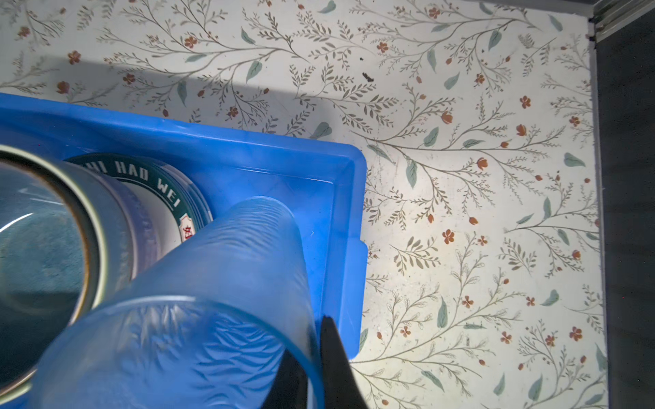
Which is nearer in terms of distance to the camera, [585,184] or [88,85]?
[88,85]

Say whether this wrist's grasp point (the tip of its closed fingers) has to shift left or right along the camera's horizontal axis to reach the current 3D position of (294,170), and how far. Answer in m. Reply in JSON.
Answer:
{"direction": "left", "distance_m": 0.023}

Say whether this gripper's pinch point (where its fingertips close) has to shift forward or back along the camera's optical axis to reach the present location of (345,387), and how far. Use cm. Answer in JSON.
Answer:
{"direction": "back", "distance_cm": 3.4}

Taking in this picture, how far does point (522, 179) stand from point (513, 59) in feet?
0.53

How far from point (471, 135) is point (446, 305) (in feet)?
0.70

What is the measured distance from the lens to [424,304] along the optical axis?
0.941 ft

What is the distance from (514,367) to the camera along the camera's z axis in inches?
11.19

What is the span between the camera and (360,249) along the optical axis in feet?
0.64

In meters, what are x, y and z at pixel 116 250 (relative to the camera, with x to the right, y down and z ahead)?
(-0.138, 0.033, 0.159)

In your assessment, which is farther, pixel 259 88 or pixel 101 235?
pixel 259 88

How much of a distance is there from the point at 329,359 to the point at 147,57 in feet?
1.27

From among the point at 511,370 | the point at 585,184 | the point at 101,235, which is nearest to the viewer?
the point at 101,235

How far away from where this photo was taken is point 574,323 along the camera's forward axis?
0.29 meters

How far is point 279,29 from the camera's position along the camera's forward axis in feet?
1.03

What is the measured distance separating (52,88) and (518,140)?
61.3cm

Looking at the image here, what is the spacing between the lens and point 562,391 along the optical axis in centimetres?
28.4

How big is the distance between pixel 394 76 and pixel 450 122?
9.6cm

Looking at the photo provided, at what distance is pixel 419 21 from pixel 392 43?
0.05 metres

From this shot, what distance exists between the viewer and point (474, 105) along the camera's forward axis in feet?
1.04

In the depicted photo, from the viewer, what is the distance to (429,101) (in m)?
0.31

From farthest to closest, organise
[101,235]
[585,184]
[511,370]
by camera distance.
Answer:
[585,184] → [511,370] → [101,235]

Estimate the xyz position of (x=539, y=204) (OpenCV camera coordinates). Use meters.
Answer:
(0.300, 0.006, 0.307)

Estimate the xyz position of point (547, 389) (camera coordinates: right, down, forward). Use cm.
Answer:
(28.6, 22.0, 28.3)

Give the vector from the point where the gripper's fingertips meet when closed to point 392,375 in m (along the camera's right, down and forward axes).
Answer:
(0.094, 0.148, 0.182)

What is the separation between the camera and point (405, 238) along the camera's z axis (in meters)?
0.29

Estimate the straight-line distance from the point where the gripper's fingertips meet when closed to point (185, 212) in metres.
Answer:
0.20

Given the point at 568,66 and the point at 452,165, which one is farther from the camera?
the point at 568,66
